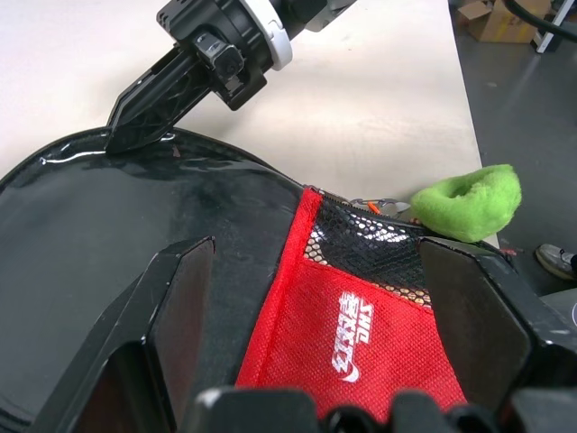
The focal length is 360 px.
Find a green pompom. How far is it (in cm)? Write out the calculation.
Location: (467, 207)
Edges: (422, 221), (520, 192)
Span in the image = √((520 - 422)² + (221 - 192)²) = 102 px
Real span ≈ 5.2 cm
Distance from the camera = focal length · real span / span in the image = 360 · 5.2 / 102 = 18.4 cm
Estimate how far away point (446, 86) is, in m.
0.338
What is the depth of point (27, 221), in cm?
18.8
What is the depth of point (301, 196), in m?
0.201
